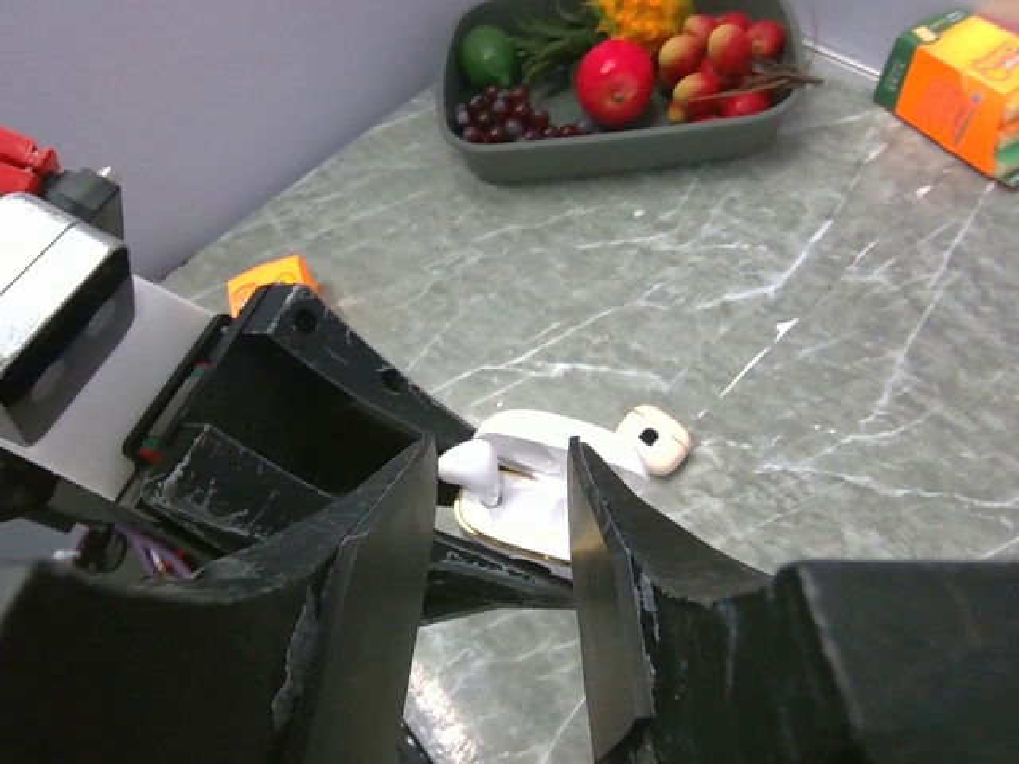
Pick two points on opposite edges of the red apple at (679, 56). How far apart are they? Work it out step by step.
Actual size ≈ 3.9 cm
Edge pixels: (667, 40), (690, 72)
Apparent size = √((690 - 667)² + (72 - 40)²) = 39 px
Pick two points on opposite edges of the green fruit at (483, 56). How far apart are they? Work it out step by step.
Actual size ≈ 6.3 cm
Edge pixels: (460, 56), (518, 56)
Apparent size = 518 - 460 = 58 px
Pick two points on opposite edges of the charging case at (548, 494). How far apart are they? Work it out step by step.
Actual size ≈ 4.2 cm
Edge pixels: (525, 558), (575, 420)
Apparent size = √((575 - 525)² + (558 - 420)²) = 147 px
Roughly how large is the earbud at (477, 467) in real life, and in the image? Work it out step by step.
Actual size ≈ 1.8 cm
Edge pixels: (447, 450), (501, 482)
Apparent size = √((501 - 447)² + (482 - 450)²) = 63 px
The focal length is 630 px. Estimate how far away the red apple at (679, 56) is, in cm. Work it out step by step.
Depth = focal length × actual size / apparent size = 630 × 3.9 / 39 = 63.0 cm
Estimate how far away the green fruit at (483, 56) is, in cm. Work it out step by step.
Depth = focal length × actual size / apparent size = 630 × 6.3 / 58 = 68.4 cm
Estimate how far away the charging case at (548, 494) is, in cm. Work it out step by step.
Depth = focal length × actual size / apparent size = 630 × 4.2 / 147 = 18.0 cm
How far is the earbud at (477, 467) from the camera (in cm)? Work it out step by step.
Depth = focal length × actual size / apparent size = 630 × 1.8 / 63 = 18.0 cm
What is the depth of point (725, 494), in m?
0.46
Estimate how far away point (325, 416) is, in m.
0.20
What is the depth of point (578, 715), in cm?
40.7
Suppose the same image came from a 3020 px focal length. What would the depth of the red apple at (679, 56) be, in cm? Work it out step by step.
Depth = focal length × actual size / apparent size = 3020 × 3.9 / 39 = 302.0 cm
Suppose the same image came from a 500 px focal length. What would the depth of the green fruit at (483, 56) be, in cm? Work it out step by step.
Depth = focal length × actual size / apparent size = 500 × 6.3 / 58 = 54.3 cm
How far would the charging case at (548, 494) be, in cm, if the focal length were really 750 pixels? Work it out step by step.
Depth = focal length × actual size / apparent size = 750 × 4.2 / 147 = 21.4 cm
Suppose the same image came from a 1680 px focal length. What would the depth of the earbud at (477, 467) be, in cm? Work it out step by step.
Depth = focal length × actual size / apparent size = 1680 × 1.8 / 63 = 48.0 cm
